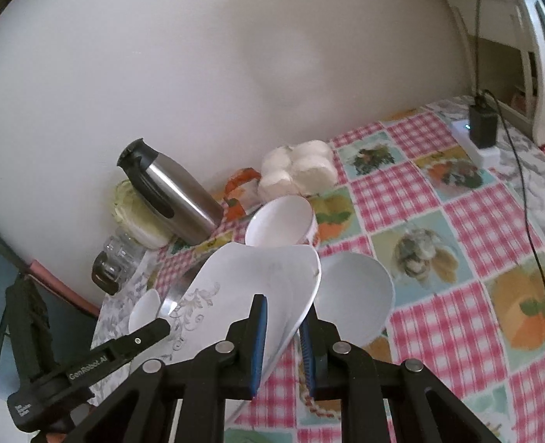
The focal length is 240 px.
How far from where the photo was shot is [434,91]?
437 millimetres

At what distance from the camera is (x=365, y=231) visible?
331 mm

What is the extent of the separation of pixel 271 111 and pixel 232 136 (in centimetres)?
11.9

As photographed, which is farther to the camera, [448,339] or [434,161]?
[434,161]

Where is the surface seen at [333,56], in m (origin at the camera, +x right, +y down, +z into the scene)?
(0.132, -0.372, 0.429)

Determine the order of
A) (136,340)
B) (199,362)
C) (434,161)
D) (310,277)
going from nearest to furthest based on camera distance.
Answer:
(199,362), (310,277), (136,340), (434,161)

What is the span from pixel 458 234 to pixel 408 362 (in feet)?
0.893

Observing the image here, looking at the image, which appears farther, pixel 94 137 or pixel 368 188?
pixel 94 137

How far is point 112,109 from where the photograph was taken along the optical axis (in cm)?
49.7

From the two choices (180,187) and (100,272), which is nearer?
(180,187)

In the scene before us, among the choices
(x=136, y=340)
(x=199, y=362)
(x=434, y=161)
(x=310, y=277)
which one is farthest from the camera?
(x=434, y=161)

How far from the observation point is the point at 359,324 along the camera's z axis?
22.0 cm

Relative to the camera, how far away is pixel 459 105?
38.0 cm

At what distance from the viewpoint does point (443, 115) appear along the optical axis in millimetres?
387

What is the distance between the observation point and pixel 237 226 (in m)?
0.501

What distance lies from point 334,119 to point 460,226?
0.396m

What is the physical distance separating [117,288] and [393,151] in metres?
0.845

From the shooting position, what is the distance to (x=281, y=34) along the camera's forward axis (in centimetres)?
40.0

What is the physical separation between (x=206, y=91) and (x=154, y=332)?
1.706 feet

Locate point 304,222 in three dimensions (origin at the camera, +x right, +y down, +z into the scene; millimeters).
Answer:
(46, 1, 344)

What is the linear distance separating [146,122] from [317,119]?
44.7cm

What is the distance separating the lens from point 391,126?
0.449m

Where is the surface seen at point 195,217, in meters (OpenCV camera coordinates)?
(-0.172, -0.010, 0.515)
